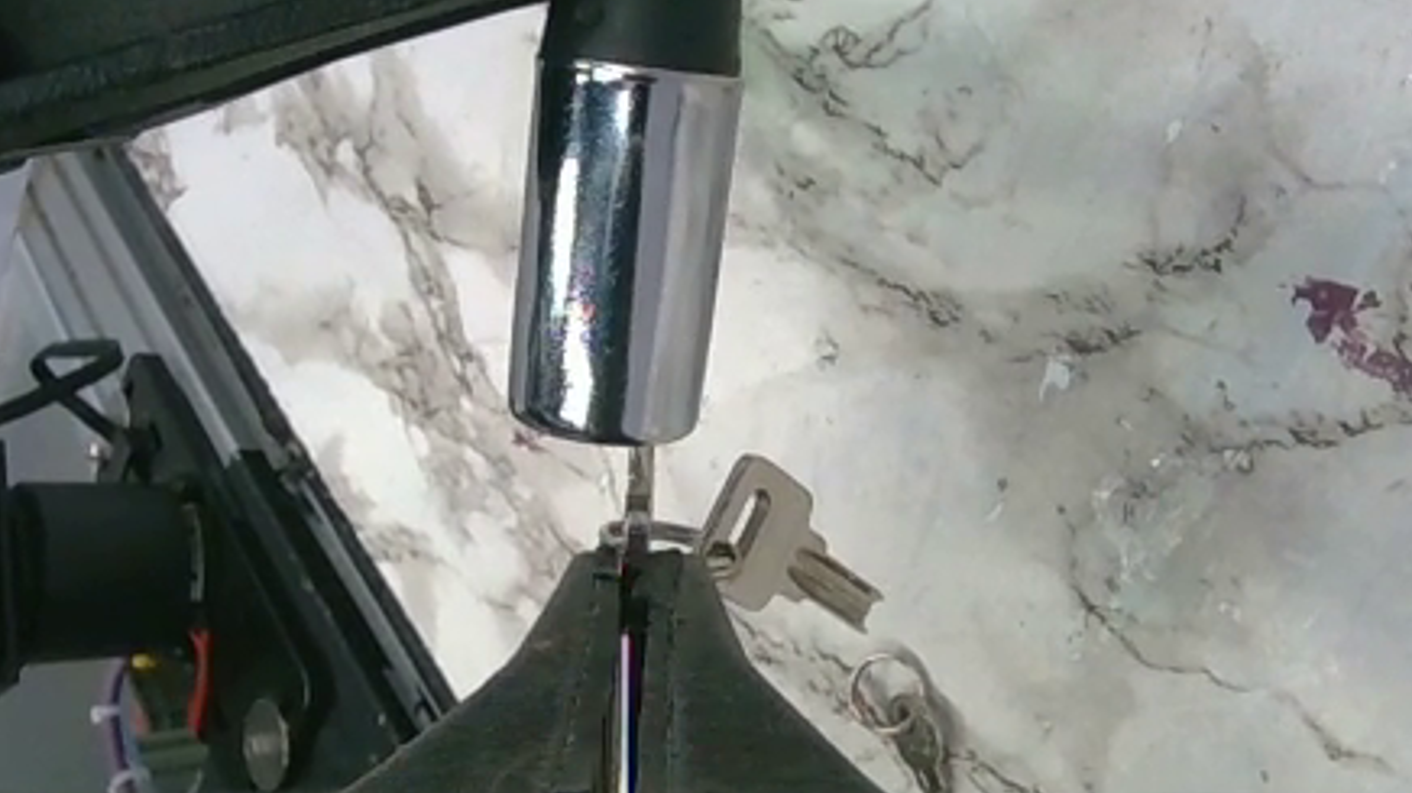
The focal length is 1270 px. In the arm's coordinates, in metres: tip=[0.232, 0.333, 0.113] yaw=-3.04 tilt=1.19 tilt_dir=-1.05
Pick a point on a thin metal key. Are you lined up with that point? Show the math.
Thin metal key: pixel (762, 551)
Where the gripper would land if it went straight down: (1078, 582)
Error right in the picture ≈ 0.006 m (measured in the arm's xy plane; from this camera angle, the point appears left of the landing spot)
Error up in the picture ≈ 0.003 m
Picture right, in the arm's axes = (cos(yaw), sin(yaw)) = (cos(-3.04), sin(-3.04)) = (-0.995, -0.101)
Picture up, in the arm's axes = (-sin(yaw), cos(yaw)) = (0.101, -0.995)
Move = error right · picture right + error up · picture up = 0.006 · (-0.995, -0.101) + 0.003 · (0.101, -0.995) = (-0.006, -0.004) m
New position = tip + move = (0.232, 0.333) + (-0.006, -0.004) = (0.226, 0.329) m
Distance to move = √((-0.006)² + (-0.004)²) = 0.007 m
Lined up (within 0.02 m)? 0.007 < 0.02, so yes
